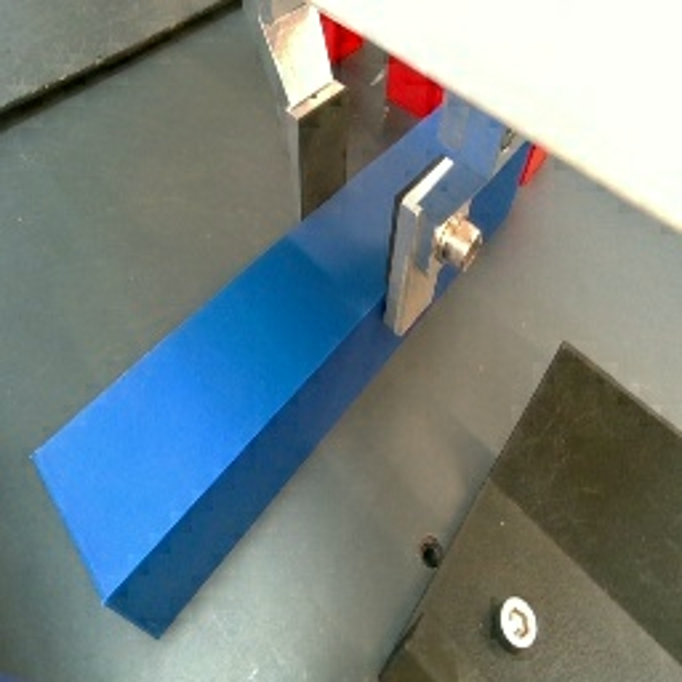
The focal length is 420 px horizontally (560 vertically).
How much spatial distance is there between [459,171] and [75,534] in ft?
0.43

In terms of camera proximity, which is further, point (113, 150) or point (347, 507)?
point (113, 150)

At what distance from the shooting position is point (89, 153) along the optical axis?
0.22 meters

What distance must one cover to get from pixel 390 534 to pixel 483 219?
0.382 ft

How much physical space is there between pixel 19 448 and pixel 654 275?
266mm

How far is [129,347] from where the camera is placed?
163mm

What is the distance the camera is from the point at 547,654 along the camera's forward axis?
114 millimetres

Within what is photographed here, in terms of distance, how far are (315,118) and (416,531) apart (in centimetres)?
11.1

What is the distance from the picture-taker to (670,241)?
20.2 cm

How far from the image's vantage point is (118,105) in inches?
9.48

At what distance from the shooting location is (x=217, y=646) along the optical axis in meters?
0.12

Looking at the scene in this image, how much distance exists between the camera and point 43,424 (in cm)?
14.7

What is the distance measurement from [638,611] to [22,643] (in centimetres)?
17.4

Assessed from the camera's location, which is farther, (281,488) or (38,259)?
(38,259)

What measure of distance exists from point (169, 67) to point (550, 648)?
29.3cm

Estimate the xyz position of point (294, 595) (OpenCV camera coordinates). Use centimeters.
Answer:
(-1.2, 5.6, 12.4)

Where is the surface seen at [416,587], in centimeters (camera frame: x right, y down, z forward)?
(2.6, 5.6, 12.6)

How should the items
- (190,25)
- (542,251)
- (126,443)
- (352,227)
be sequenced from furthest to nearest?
(190,25) > (542,251) > (352,227) > (126,443)

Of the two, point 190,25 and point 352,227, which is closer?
point 352,227

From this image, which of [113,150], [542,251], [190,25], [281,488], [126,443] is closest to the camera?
[126,443]

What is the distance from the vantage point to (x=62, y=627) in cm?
11.8

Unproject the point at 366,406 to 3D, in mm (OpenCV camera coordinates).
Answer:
(12, 17, 155)

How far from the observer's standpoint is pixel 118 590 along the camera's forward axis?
10.2 cm
